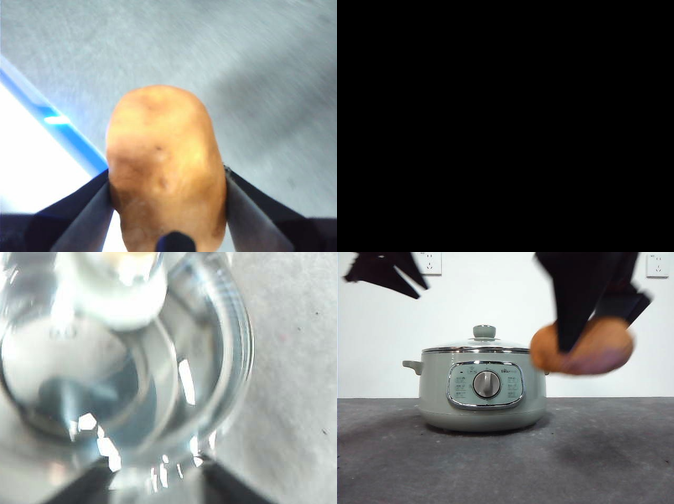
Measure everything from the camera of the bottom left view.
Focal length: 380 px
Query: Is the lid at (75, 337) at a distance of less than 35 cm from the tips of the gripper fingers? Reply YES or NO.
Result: YES
